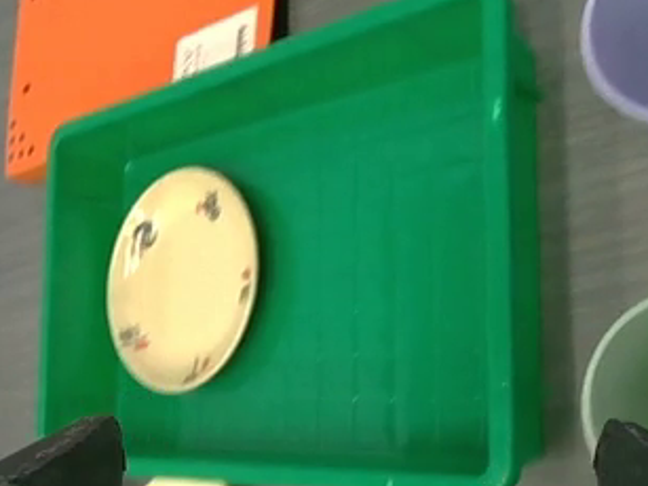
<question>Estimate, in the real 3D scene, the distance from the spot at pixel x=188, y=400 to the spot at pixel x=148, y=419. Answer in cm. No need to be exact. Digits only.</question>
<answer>4</answer>
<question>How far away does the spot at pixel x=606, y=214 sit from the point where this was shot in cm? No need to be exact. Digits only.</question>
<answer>40</answer>
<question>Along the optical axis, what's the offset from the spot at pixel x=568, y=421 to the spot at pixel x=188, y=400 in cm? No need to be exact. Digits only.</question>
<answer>18</answer>
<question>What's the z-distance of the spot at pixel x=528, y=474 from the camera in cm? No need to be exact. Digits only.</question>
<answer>40</answer>
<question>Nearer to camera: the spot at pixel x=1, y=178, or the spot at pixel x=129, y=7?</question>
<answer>spot at pixel x=129, y=7</answer>
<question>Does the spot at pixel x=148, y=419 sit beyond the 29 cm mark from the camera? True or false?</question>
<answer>true</answer>
